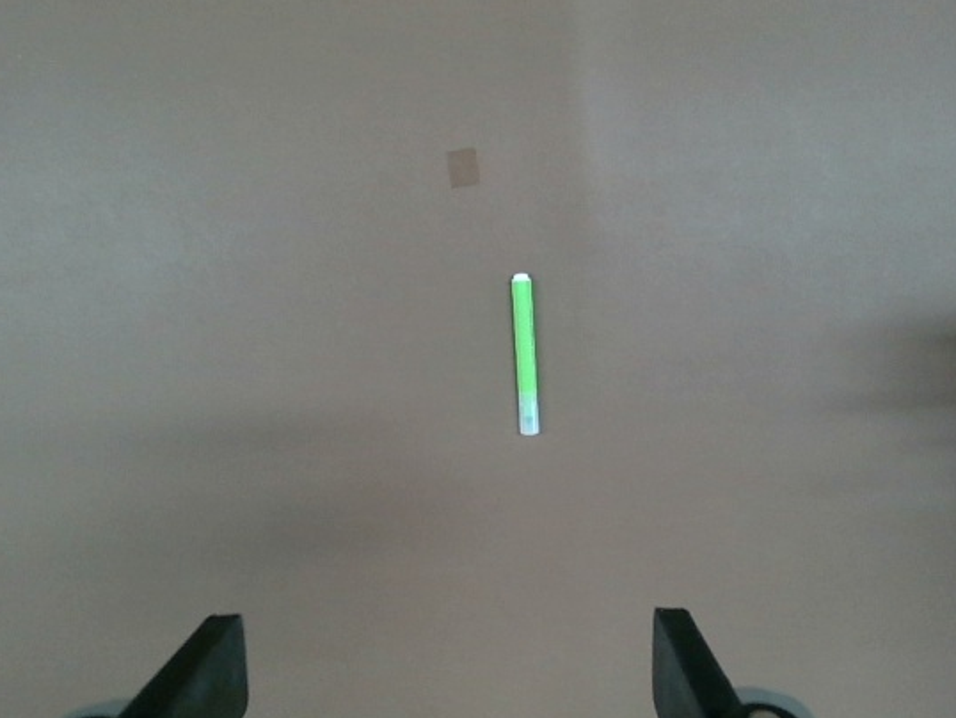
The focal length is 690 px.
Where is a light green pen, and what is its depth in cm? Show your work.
Pixel: (519, 285)
Opposite edges: (521, 274), (530, 434)
Apparent size = √((530 - 521)² + (434 - 274)²) = 160 px
Actual size ≈ 13.2 cm
Distance from the camera = focal length × actual size / apparent size = 690 × 13.2 / 160 = 56.9 cm
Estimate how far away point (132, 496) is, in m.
0.590
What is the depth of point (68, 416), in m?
0.584
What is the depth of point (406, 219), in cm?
56.2
